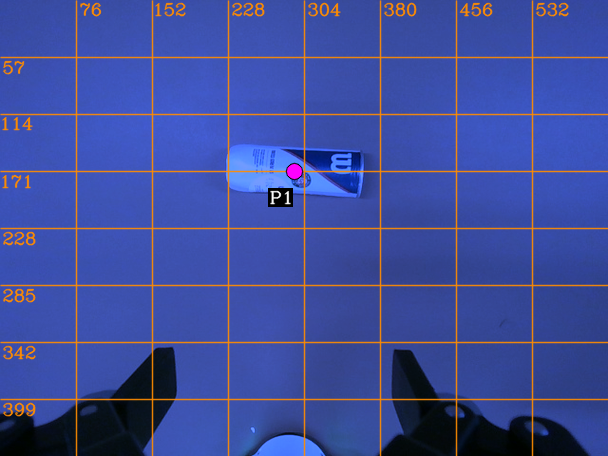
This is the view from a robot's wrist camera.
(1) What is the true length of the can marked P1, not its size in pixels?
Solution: 8.3 in
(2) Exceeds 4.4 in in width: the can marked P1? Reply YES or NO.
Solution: NO
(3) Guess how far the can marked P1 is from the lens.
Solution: 22.1 in
